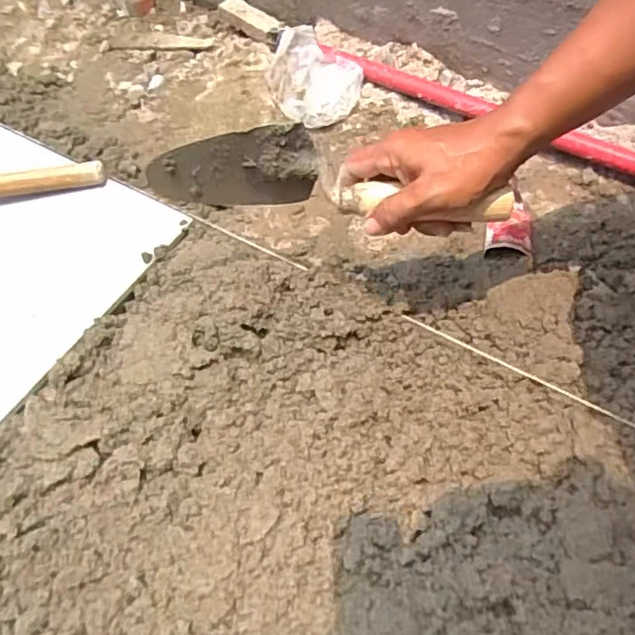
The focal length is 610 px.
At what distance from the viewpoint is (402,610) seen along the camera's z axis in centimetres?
42.4

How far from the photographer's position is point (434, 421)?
20.24 inches

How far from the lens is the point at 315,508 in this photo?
1.596ft

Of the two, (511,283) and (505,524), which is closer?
(505,524)

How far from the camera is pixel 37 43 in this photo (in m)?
0.885

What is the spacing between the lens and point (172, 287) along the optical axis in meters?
0.598

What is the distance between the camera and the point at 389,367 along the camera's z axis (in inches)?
21.47

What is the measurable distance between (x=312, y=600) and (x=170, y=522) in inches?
4.74

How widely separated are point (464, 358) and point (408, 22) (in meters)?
0.410

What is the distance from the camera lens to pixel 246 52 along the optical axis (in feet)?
2.540

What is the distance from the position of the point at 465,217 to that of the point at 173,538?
0.317 metres

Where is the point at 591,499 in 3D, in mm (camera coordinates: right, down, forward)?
(205, 130, 467)

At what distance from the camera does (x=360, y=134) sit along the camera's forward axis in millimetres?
697

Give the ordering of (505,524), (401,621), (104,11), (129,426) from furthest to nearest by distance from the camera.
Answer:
(104,11) > (129,426) > (505,524) > (401,621)

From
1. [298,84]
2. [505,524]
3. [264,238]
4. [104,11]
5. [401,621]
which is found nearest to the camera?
[401,621]

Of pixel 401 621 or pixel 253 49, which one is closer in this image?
pixel 401 621

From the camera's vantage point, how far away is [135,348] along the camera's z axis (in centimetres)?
57.7

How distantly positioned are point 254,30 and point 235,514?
1.977 ft

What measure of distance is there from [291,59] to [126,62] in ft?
0.838

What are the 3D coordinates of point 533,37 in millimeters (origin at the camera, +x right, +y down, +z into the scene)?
(234, -301, 598)

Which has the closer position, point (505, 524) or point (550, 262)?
point (505, 524)

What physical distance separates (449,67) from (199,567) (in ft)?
1.878

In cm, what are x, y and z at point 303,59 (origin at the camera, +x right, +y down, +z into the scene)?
(-1.6, -32.2, 71.5)
